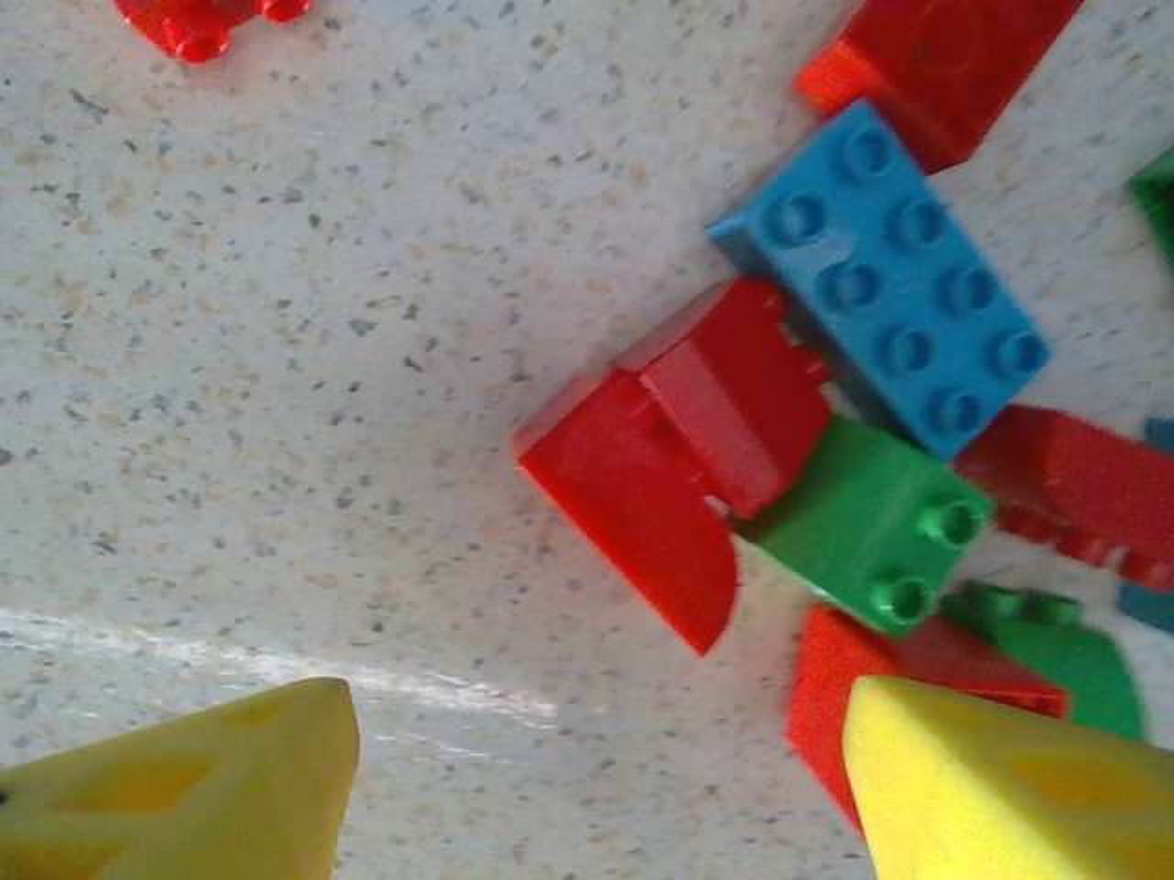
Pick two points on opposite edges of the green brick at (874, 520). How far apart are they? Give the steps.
True size ≈ 3.2 cm
Edge pixels: (819, 595), (924, 454)
Size in pixels = √((924 - 819)² + (595 - 454)²) = 176 px
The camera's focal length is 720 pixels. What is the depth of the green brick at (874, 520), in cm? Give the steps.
Distance = focal length × true size / size in pixels = 720 × 3.2 / 176 = 13.1 cm
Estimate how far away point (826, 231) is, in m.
0.128
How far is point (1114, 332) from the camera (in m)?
0.161
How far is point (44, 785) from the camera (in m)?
0.065
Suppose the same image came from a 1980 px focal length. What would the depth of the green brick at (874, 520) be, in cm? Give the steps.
Distance = focal length × true size / size in pixels = 1980 × 3.2 / 176 = 36.0 cm
